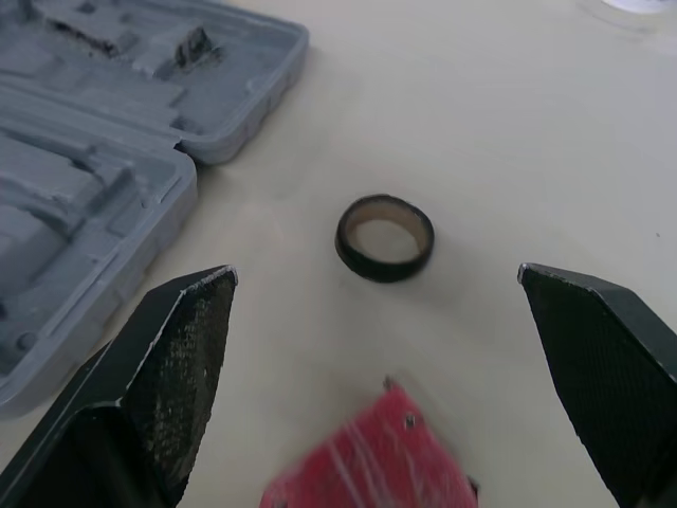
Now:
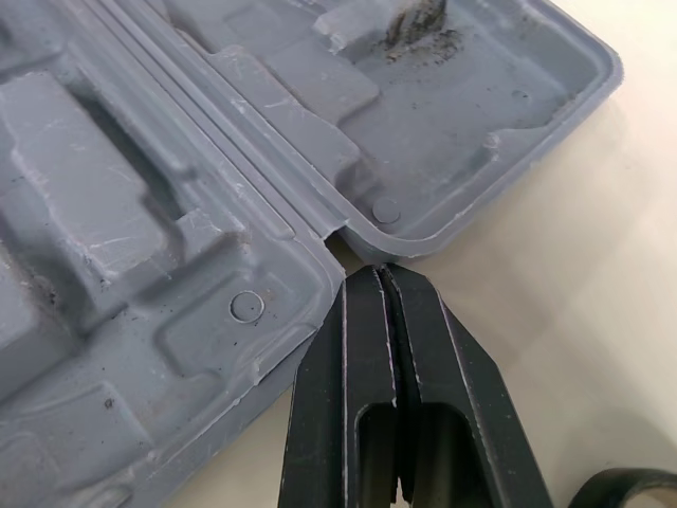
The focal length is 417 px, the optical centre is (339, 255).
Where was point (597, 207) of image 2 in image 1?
[338, 122]
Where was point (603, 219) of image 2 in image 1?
[343, 126]
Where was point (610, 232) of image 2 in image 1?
[348, 131]
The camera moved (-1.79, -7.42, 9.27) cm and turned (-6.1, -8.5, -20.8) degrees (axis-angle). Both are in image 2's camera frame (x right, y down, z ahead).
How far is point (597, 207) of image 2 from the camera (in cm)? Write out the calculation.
Same point in image 1: (338, 122)
Lens distortion: small
With the camera's turn undone = (338, 122) rotated by (6.1, 8.5, 20.8) degrees = (459, 89)
Disparity in x = 459 - 597 = -138 px
Pixels from centre = 459 - 339 = 120 px
Depth = (focal length * move right - pixels from centre * move ahead) / disparity = (417 * (-1.79) - 120 * 9.27) / (-138) = (-746.43 - 1112.4) / (-138) = -1858.83 / (-138) = 13.5 cm
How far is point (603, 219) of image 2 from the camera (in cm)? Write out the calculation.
Same point in image 1: (343, 126)
Lens distortion: small
With the camera's turn undone = (343, 126) rotated by (6.1, 8.5, 20.8) degrees = (463, 95)
Disparity in x = 463 - 603 = -140 px
Pixels from centre = 463 - 339 = 124 px
Depth = (focal length * move right - pixels from centre * move ahead) / disparity = (417 * (-1.79) - 124 * 9.27) / (-140) = (-746.43 - 1149.48) / (-140) = -1895.91 / (-140) = 13.5 cm
